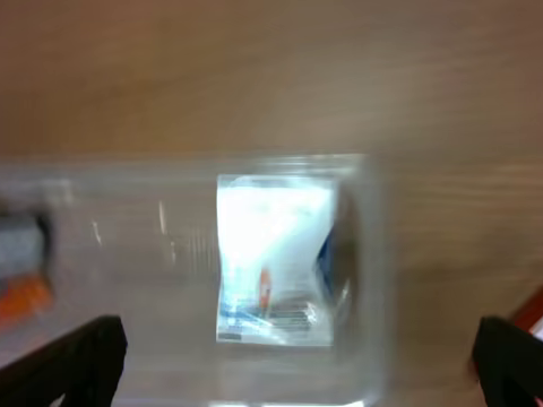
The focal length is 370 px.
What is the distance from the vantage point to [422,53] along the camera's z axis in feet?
0.809

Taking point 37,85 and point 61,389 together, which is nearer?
point 61,389

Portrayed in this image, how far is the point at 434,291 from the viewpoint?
259 mm

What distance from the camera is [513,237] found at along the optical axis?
0.808ft

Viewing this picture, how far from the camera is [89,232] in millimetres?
302

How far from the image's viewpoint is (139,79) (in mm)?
284

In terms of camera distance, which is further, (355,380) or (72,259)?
(72,259)

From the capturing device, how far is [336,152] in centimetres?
26.3

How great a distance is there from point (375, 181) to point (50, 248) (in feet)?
0.867

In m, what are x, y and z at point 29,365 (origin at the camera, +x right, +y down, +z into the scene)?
(-0.044, 0.030, 0.070)

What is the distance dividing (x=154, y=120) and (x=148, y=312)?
0.152m

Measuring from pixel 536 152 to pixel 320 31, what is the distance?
0.563ft

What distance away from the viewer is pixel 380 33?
250 mm

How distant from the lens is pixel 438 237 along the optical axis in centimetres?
25.5

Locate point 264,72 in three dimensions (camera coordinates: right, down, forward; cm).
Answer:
(-0.5, -9.5, 26.7)

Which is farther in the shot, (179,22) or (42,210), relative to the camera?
(42,210)

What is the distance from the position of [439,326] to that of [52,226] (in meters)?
0.311
